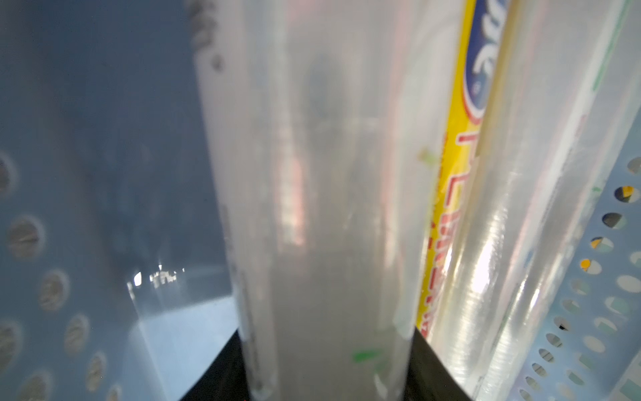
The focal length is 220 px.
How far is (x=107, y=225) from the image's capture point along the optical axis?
2.80 inches

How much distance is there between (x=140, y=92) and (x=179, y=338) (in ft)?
0.304

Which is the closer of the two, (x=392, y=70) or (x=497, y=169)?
(x=392, y=70)

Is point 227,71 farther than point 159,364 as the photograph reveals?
No

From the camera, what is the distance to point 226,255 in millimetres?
86

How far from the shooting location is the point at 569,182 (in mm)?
110

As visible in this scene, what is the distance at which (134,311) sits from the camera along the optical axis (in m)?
0.086

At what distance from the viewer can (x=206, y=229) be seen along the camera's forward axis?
86mm

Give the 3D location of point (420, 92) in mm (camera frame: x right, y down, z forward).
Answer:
(31, -30, 70)

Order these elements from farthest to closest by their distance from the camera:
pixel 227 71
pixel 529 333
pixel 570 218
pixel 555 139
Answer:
pixel 529 333, pixel 570 218, pixel 555 139, pixel 227 71

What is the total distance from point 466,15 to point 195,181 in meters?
0.098

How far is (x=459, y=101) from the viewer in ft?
0.236

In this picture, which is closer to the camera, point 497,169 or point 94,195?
point 94,195

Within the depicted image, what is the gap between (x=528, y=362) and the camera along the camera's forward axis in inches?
6.93

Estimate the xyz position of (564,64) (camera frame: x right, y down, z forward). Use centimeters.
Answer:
(8.2, -4.2, 7.6)

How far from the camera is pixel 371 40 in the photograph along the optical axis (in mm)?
63

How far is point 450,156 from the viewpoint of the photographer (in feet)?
0.254

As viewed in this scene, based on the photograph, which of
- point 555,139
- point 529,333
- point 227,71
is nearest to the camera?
point 227,71

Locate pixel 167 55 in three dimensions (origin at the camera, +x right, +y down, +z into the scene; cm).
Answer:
(-4.5, -3.8, 6.5)

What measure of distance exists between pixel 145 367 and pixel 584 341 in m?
0.258

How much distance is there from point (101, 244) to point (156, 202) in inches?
0.84

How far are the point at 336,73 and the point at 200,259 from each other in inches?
3.20
